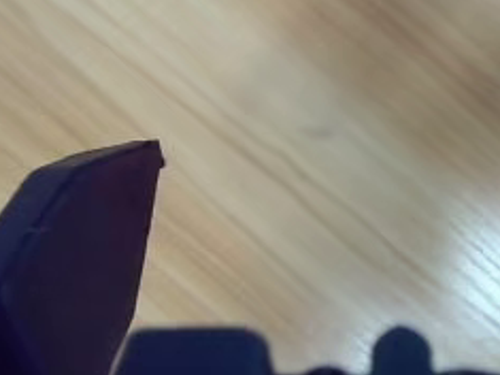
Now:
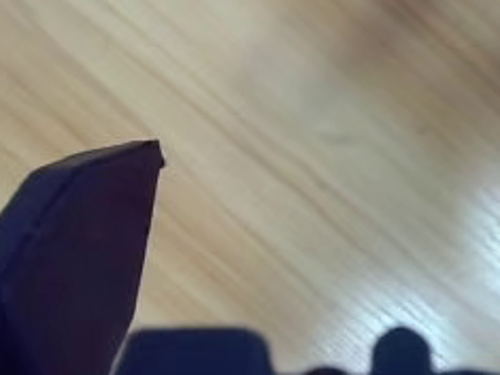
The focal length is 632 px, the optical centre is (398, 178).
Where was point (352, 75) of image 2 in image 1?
[329, 73]
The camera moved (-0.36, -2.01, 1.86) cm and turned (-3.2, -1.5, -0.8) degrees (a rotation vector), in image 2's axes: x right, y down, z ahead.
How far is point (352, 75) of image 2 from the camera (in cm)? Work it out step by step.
Same point in image 1: (329, 73)
Lens distortion: small
With the camera's turn undone = (329, 73) rotated by (3.2, 1.5, 0.8) degrees = (347, 36)
Shift in y = 36 - 75 = -39 px
Pixels from centre = 36 - 178 = -142 px
Depth = (focal length * move down - pixels from centre * move ahead) / shift = (632 * (-2.01) - (-142) * 1.86) / (-39) = (-1270.32 - (-264.12)) / (-39) = -1006.2 / (-39) = 25.8 cm
